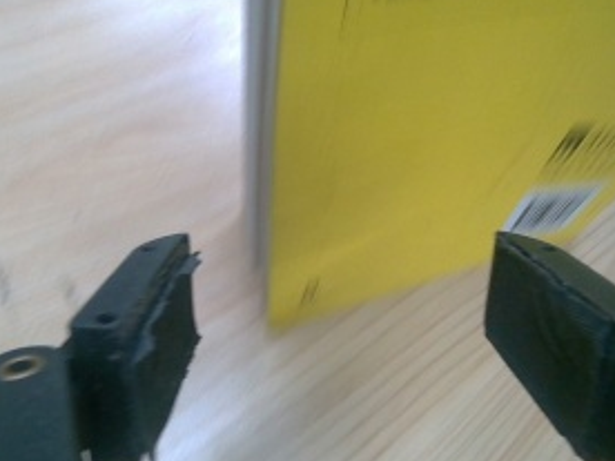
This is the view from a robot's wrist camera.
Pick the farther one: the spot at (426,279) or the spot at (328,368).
The spot at (426,279).

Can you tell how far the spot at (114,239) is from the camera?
19.7cm.

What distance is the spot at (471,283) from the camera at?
20.3cm.

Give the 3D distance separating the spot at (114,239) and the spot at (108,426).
14.3cm.

